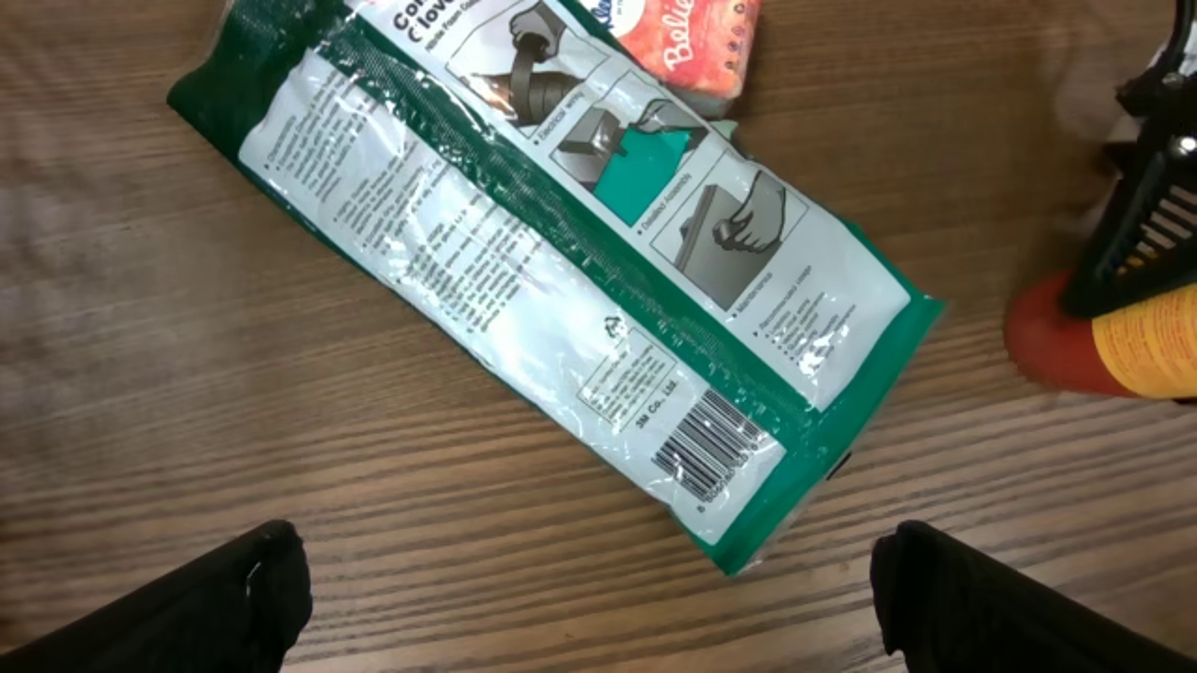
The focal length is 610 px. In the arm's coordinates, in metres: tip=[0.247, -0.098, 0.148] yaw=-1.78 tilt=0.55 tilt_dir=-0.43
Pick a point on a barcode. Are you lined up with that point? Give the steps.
Barcode: pixel (713, 442)
Spot straight below the gripper: (546, 447)
Offset right in the picture ≈ 0.061 m
Offset up in the picture ≈ 0.005 m
Picture right, in the arm's axes = (cos(yaw), sin(yaw)) = (cos(-1.78), sin(-1.78)) = (-0.208, -0.978)
Picture up, in the arm's axes = (-sin(yaw), cos(yaw)) = (0.978, -0.208)
Move = offset right × picture right + offset up × picture up = 0.061 × (-0.208, -0.978) + 0.005 × (0.978, -0.208) = (-0.008, -0.061) m
Goal = tip + move = (0.247, -0.098) + (-0.008, -0.061) = (0.239, -0.159) m
Length of the move = √((-0.008)² + (-0.061)²) = 0.062 m
Lined up (within 0.02 m)? 0.062 ≥ 0.02, so no
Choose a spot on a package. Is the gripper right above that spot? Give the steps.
Package: pixel (655, 288)
Spot straight below the gripper: (546, 447)
Offset right in the picture ≈ 0.036 m
Offset up in the picture ≈ 0.062 m
Picture right, in the arm's axes = (cos(yaw), sin(yaw)) = (cos(-1.78), sin(-1.78)) = (-0.208, -0.978)
Picture up, in the arm's axes = (-sin(yaw), cos(yaw)) = (0.978, -0.208)
Move = offset right × picture right + offset up × picture up = 0.036 × (-0.208, -0.978) + 0.062 × (0.978, -0.208) = (0.053, -0.048) m
Goal = tip + move = (0.247, -0.098) + (0.053, -0.048) = (0.300, -0.146) m
Length of the move = √(0.053² + (-0.048)²) = 0.072 m
Lined up (within 0.02 m)? 0.072 ≥ 0.02, so no
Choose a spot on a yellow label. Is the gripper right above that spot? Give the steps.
Yellow label: pixel (1145, 335)
Spot straight below the gripper: (546, 447)
Offset right in the picture ≈ 0.222 m
Offset up in the picture ≈ 0.047 m
Picture right, in the arm's axes = (cos(yaw), sin(yaw)) = (cos(-1.78), sin(-1.78)) = (-0.208, -0.978)
Picture up, in the arm's axes = (-sin(yaw), cos(yaw)) = (0.978, -0.208)
Move = offset right × picture right + offset up × picture up = 0.222 × (-0.208, -0.978) + 0.047 × (0.978, -0.208) = (0.000, -0.227) m
Goal = tip + move = (0.247, -0.098) + (0.000, -0.227) = (0.247, -0.325) m
Length of the move = √(0.000² + (-0.227)²) = 0.227 m
Lined up (within 0.02 m)? 0.227 ≥ 0.02, so no
